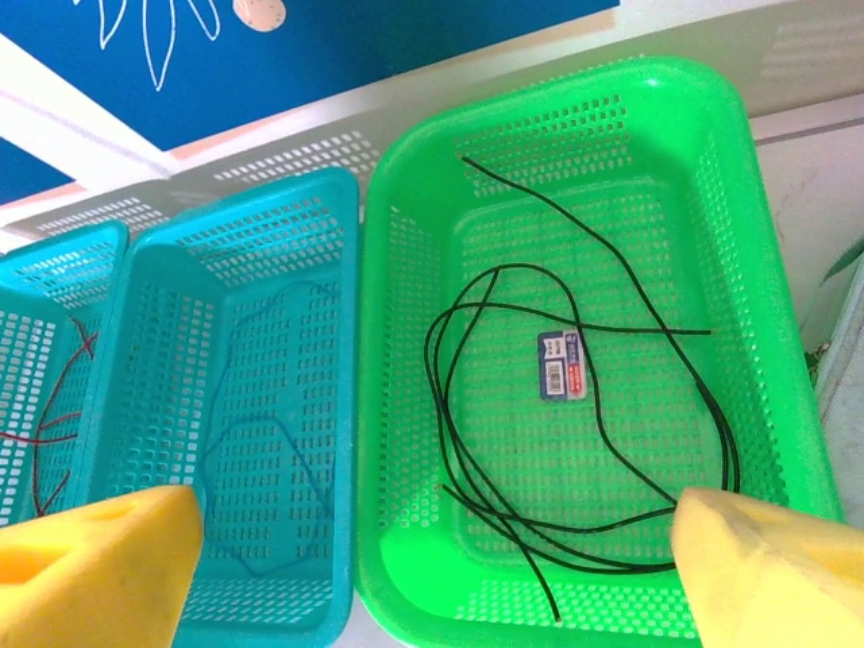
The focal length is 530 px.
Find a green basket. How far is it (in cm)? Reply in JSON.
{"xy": [567, 122], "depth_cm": 39.8}
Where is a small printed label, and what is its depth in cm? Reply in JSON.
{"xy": [562, 365], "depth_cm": 40.9}
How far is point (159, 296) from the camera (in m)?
0.521
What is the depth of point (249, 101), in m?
0.442
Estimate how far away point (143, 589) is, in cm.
7.8
